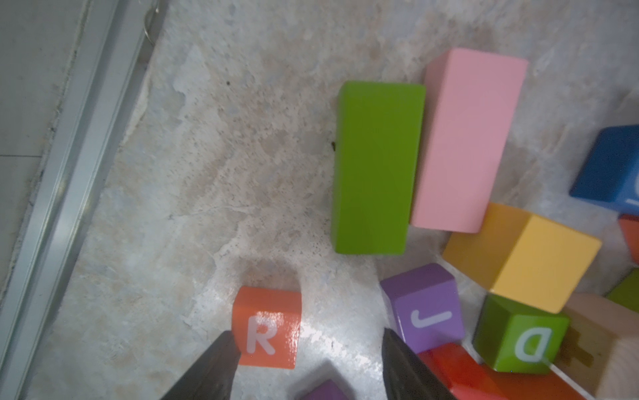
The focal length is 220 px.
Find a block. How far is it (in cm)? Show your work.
Position in the image: (473, 81)
Endpoints: (423, 134), (503, 148)
Apparent size = √((503 − 423)² + (148 − 134)²) = 81 px
Physical size ≈ 3.0 cm
Depth = focal length × physical size / apparent size = 220 × 3.0 / 81 = 8.1 cm
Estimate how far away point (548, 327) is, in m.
0.102
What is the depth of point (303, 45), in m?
0.089
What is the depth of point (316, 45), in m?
0.090
